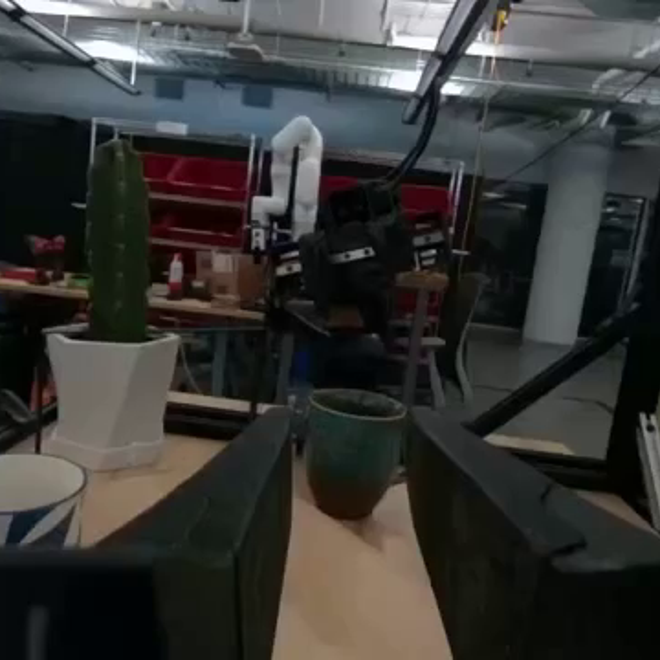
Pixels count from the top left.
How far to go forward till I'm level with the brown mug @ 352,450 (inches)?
13.0 inches in the pointing direction.
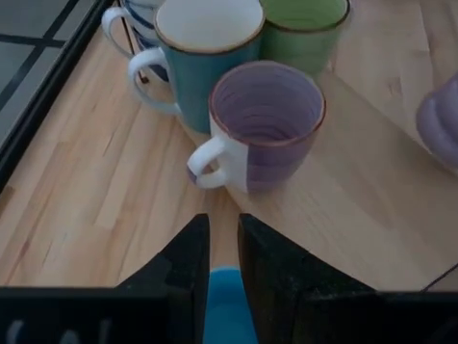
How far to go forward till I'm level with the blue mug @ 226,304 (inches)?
5.4 inches in the pointing direction.
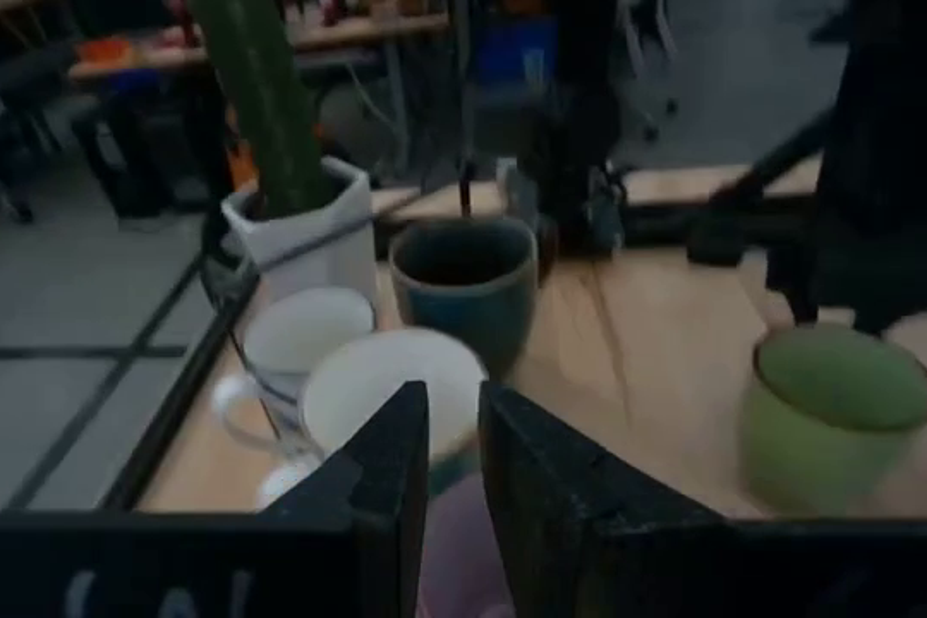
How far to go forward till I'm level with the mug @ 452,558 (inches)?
3.8 inches in the pointing direction.
